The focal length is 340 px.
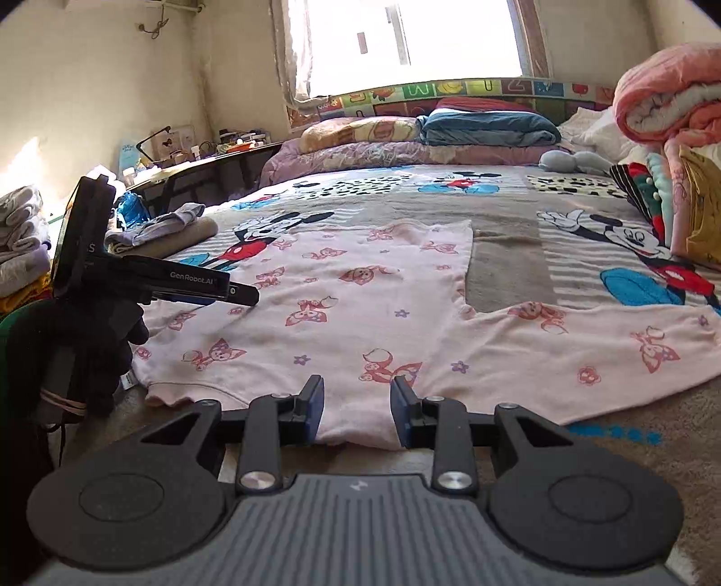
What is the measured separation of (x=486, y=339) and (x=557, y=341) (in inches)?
1.72

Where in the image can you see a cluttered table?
(189,167)

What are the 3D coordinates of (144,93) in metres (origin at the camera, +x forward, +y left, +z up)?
(1.470, 1.318, 1.315)

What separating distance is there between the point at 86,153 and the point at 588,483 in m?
2.055

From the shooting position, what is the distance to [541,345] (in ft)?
0.548

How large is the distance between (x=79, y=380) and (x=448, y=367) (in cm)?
22.4

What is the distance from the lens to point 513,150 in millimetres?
731

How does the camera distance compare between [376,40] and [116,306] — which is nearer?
[116,306]

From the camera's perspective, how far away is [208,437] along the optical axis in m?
0.070

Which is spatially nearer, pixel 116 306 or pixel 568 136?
pixel 116 306

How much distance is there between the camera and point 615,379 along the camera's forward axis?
0.135 metres

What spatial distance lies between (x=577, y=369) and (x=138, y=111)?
2.284 meters

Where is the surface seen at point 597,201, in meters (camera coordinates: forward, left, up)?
(0.374, -0.346, 0.147)

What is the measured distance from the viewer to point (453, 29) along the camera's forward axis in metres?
1.291

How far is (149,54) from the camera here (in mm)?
1385

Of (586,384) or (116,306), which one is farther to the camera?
(116,306)

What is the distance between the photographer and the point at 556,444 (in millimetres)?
65

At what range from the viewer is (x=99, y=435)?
0.499ft
